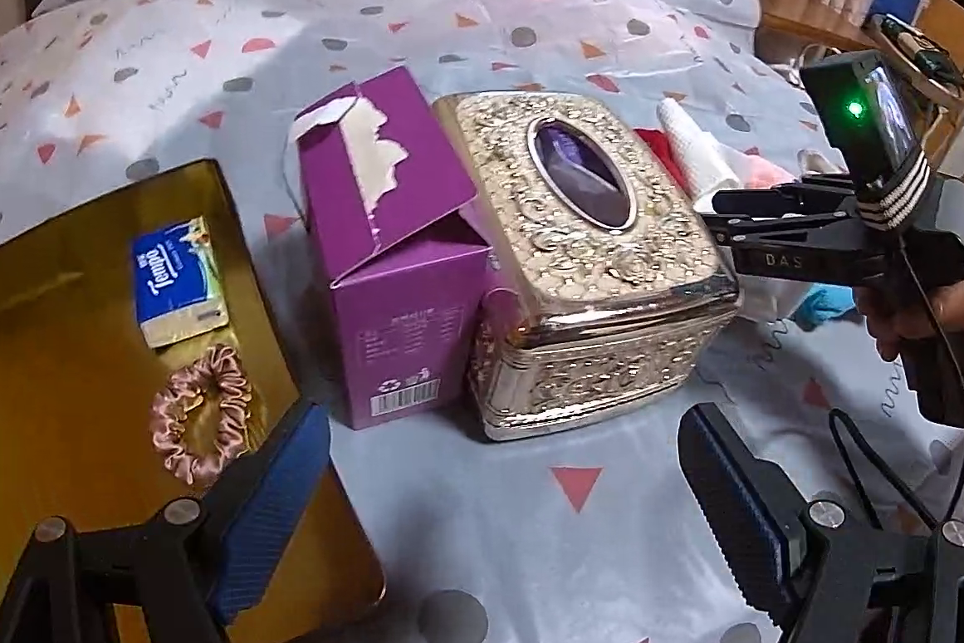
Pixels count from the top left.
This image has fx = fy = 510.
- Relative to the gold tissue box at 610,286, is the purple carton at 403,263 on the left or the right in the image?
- Left
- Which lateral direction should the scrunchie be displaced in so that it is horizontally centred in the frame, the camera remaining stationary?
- Right
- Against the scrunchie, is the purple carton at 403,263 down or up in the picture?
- Up
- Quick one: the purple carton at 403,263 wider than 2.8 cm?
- Yes
